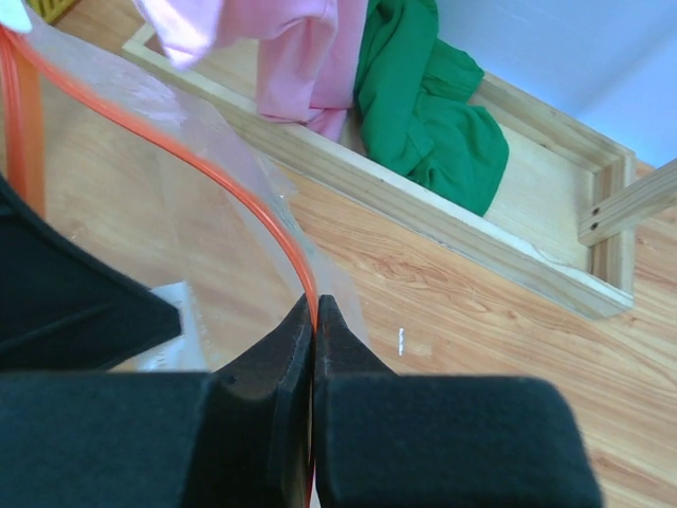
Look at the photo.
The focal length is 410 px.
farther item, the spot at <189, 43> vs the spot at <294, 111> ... The spot at <294, 111>
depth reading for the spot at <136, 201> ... 37.6cm
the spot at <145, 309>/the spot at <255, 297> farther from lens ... The spot at <255, 297>
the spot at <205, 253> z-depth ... 37.4cm
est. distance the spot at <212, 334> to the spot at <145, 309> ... 18.5cm
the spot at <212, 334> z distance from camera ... 34.7cm
